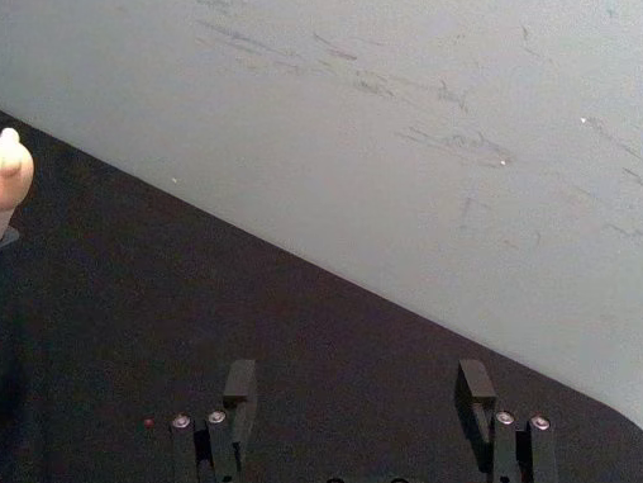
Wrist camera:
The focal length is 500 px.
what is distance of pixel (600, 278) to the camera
39.0cm
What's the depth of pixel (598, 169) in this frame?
35.8cm
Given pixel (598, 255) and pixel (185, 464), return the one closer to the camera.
pixel (185, 464)
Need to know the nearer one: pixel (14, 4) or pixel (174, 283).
pixel (174, 283)
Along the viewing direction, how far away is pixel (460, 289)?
43.0cm
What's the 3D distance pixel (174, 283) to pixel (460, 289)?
23.6cm
